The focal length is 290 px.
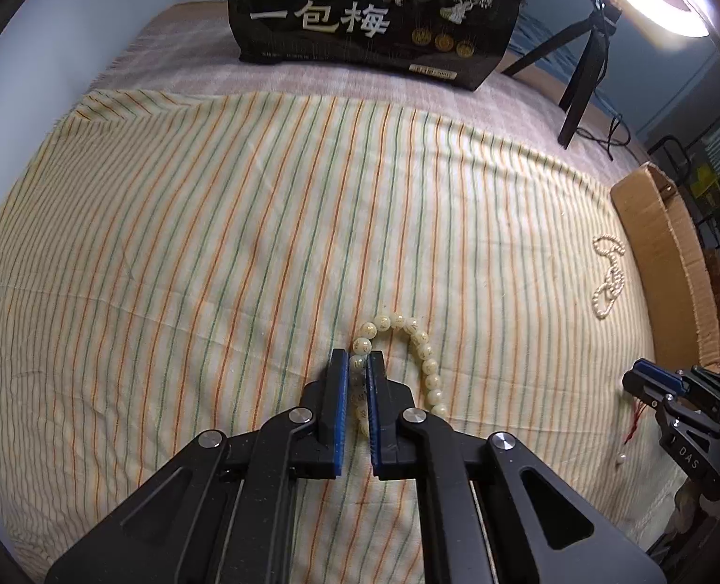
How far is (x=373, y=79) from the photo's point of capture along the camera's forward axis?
195 mm

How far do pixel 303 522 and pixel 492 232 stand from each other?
0.191 metres

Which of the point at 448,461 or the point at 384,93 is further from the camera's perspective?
the point at 384,93

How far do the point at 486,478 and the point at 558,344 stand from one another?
12.9cm

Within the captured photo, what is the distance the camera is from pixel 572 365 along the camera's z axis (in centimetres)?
14.9

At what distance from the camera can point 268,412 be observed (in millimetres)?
115

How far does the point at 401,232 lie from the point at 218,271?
0.096 metres

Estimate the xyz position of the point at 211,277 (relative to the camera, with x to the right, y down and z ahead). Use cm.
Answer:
(-7.0, -0.7, 12.5)

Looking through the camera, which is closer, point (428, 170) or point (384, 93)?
point (428, 170)

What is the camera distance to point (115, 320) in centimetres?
10.8

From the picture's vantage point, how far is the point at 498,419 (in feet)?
0.436

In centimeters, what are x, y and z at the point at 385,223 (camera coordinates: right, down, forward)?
(1.4, -3.6, 15.2)

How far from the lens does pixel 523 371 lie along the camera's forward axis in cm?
14.3

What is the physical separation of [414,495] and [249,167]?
0.195m

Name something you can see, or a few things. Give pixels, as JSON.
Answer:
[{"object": "cream bead bracelet", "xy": [417, 344]}]

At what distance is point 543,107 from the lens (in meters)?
0.252

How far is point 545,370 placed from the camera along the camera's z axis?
14.5 centimetres

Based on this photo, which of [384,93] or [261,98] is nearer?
[261,98]
